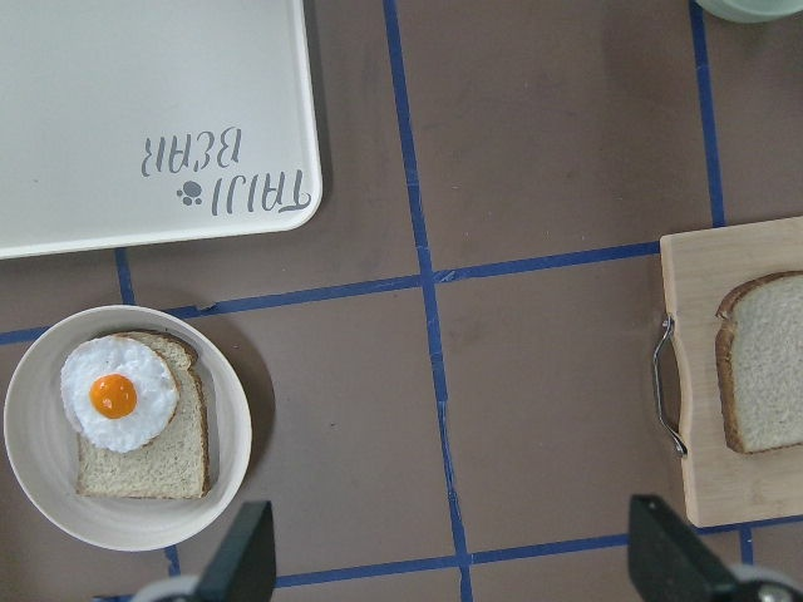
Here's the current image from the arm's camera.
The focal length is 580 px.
Query: Suppose a light puff of air blows the bread at pixel x=759, y=337 slightly toward the camera's right. Do the bread at pixel x=759, y=337 and the egg-topped slice at pixel x=118, y=385 end up closer together or further apart?
A. further apart B. closer together
Result: A
Query: Is the plate at pixel x=40, y=438 farther from the right or left edge of the photo?
A. left B. right
Result: B
Query: After a left-right flip of the image, is the bread at pixel x=759, y=337 to the left or right of the egg-topped slice at pixel x=118, y=385?
A. left B. right
Result: A
